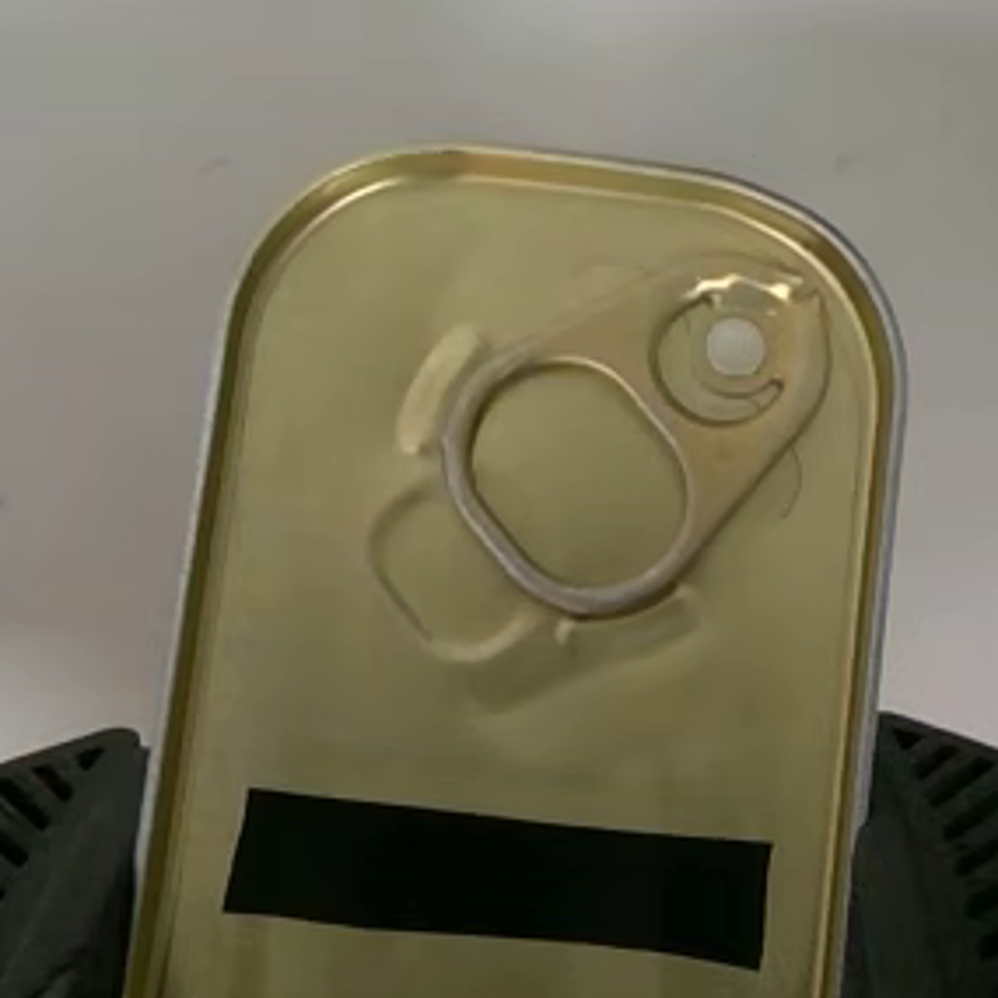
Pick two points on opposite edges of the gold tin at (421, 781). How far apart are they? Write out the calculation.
True size ≈ 5.8 cm
Edge pixels: (161, 747), (852, 839)
Apparent size = √((852 − 161)² + (839 − 747)²) = 697 px
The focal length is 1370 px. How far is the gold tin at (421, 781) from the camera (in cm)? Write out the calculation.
Depth = focal length × true size / apparent size = 1370 × 5.8 / 697 = 11.4 cm
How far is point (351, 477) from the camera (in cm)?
11.6
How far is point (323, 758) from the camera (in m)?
0.113
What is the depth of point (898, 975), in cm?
9.4
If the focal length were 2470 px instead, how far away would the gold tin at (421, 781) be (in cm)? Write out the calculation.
Depth = focal length × true size / apparent size = 2470 × 5.8 / 697 = 20.6 cm
